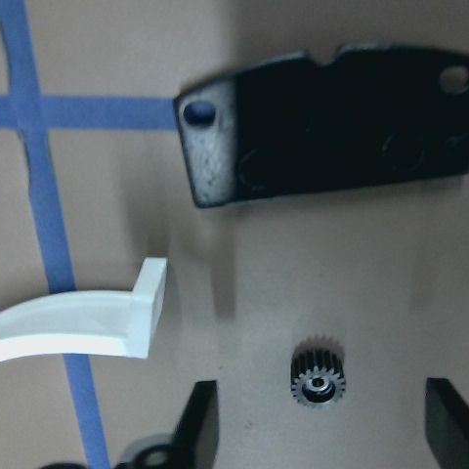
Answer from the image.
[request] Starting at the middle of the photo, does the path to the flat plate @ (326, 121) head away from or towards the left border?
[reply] Away from.
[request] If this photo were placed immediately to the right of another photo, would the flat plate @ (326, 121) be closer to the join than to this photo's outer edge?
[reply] No.
